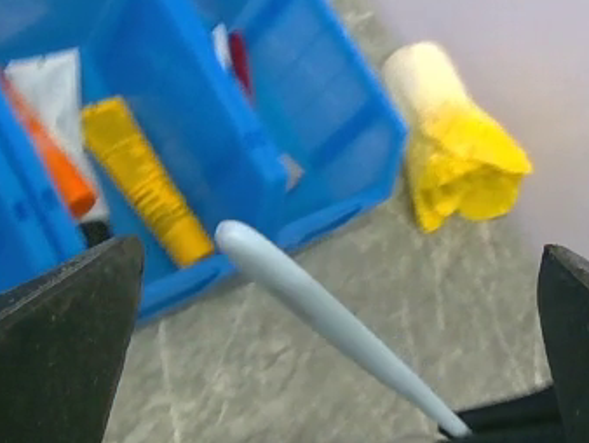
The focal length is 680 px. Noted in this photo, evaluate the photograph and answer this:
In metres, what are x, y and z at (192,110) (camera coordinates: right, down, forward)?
(-0.072, -0.080, 0.495)

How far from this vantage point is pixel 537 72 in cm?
72.6

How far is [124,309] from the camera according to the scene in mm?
145

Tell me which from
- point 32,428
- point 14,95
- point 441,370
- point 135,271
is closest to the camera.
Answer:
point 32,428

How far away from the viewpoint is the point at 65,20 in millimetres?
505

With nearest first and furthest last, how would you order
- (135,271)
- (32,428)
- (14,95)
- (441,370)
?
(32,428)
(135,271)
(14,95)
(441,370)

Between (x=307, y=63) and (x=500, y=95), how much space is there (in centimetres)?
27.9

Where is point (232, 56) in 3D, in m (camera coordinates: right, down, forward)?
(-0.056, -0.153, 0.635)

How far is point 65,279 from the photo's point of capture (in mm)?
121

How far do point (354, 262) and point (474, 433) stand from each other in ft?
1.228

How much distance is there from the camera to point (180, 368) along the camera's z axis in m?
0.492

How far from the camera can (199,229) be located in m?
0.512

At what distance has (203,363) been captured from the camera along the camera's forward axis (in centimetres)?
50.2

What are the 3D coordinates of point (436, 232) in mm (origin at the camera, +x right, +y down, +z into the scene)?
(147, 11, 696)

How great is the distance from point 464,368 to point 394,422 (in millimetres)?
105

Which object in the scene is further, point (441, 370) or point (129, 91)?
point (441, 370)

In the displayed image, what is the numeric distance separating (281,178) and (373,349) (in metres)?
0.262

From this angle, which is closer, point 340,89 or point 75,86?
point 75,86

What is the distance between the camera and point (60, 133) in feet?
1.604

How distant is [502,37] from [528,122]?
10.2 centimetres

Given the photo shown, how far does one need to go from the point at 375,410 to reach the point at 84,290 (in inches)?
18.46

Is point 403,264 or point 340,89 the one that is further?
point 403,264

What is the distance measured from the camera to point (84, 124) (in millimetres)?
522
